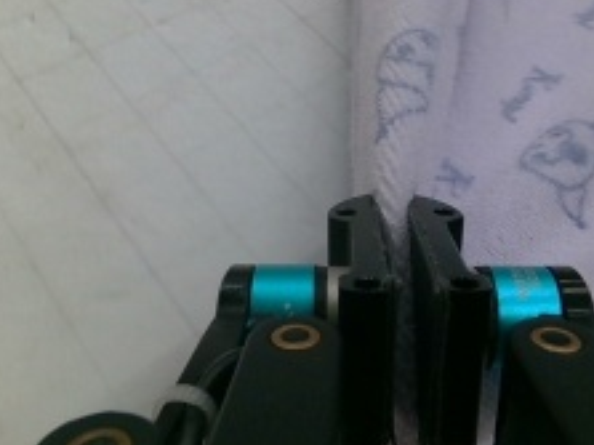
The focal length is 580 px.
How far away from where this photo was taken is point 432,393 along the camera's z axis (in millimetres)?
78

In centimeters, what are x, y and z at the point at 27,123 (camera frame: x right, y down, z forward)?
(-6.9, -2.5, 15.2)

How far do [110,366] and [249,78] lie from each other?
0.283ft

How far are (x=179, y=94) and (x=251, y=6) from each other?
0.138 ft

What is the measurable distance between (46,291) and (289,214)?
5.6 cm

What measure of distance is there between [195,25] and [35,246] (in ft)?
0.267

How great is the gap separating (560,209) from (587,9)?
0.297 ft

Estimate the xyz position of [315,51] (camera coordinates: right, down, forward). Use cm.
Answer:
(0.6, -5.1, 17.1)

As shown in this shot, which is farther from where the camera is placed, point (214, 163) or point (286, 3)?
point (286, 3)

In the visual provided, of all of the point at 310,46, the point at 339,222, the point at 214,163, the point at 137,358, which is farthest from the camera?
the point at 310,46

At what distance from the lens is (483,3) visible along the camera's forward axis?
180 mm

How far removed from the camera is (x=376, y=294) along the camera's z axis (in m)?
0.075

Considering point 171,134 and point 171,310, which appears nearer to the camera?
point 171,310

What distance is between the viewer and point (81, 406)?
0.116 meters

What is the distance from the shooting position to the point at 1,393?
11.7 centimetres

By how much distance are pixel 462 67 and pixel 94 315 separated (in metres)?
0.117

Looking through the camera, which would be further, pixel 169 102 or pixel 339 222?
pixel 169 102

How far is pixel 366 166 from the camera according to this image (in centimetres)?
12.4

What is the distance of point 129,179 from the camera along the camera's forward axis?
0.144 m

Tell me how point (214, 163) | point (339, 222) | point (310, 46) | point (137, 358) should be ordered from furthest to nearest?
point (310, 46) > point (214, 163) > point (137, 358) > point (339, 222)

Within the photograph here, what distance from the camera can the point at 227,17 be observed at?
17.7 centimetres

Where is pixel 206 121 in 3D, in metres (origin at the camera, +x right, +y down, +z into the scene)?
(-0.024, -0.027, 0.155)

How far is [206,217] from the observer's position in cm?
14.0
